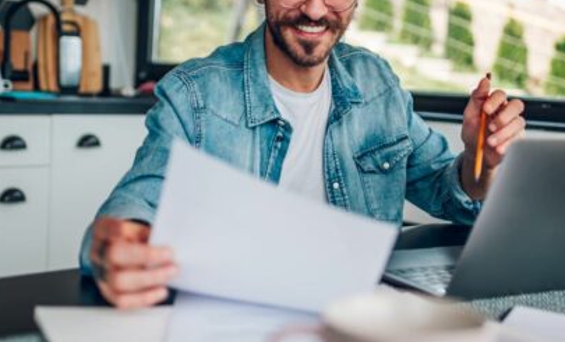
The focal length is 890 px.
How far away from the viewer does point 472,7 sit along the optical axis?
259 cm

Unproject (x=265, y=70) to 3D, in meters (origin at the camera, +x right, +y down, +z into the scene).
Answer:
(-0.03, -0.18, 1.57)

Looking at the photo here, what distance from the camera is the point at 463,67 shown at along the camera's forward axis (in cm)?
264

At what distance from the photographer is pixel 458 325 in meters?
0.54

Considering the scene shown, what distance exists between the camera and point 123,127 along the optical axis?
3.00 m

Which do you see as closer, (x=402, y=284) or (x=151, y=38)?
(x=402, y=284)

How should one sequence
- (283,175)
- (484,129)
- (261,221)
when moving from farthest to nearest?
(283,175), (484,129), (261,221)

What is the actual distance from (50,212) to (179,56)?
1.00 meters

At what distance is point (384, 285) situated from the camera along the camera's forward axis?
103cm

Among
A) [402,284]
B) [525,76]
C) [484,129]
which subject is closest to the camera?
[402,284]

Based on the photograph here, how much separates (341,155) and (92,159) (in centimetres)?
154

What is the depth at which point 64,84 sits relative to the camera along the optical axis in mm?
3195

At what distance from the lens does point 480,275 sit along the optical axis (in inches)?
39.3

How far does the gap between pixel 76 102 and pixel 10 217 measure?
415 millimetres

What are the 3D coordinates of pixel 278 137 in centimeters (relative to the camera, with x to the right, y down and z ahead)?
(-1, -6, 151)

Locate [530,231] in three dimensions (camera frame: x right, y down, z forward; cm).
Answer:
(28, 7, 101)

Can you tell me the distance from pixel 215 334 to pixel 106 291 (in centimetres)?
16

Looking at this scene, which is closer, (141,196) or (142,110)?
(141,196)

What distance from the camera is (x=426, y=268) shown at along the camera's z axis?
112 centimetres

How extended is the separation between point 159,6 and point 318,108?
2.15 m

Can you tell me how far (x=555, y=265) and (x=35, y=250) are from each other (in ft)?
6.82

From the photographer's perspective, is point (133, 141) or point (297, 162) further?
point (133, 141)

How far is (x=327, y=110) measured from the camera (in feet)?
5.41
